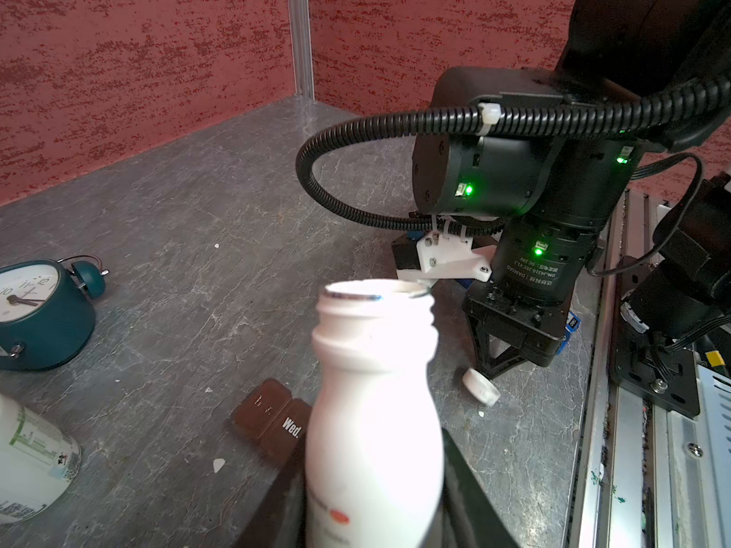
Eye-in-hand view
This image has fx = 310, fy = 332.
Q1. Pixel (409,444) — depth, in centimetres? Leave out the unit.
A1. 6.5

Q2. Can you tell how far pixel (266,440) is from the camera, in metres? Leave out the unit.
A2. 0.228

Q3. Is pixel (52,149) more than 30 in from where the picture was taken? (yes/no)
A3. No.

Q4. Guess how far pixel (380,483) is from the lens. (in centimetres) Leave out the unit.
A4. 6.2

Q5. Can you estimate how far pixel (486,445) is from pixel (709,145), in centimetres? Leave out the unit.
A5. 56.6

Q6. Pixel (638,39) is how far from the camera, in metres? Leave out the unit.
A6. 0.133

